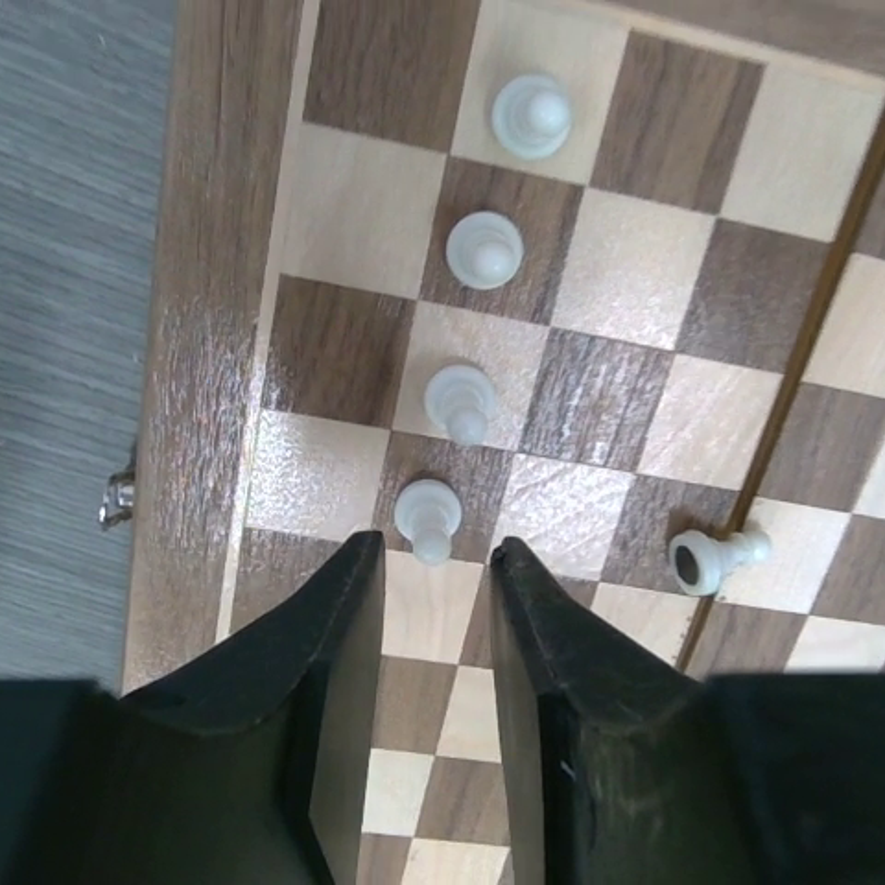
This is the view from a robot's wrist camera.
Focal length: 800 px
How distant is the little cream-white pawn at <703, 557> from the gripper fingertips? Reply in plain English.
The fingertips are 7.5 cm from the little cream-white pawn at <703, 557>.

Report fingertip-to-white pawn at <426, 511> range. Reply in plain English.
The gap is 3.5 cm.

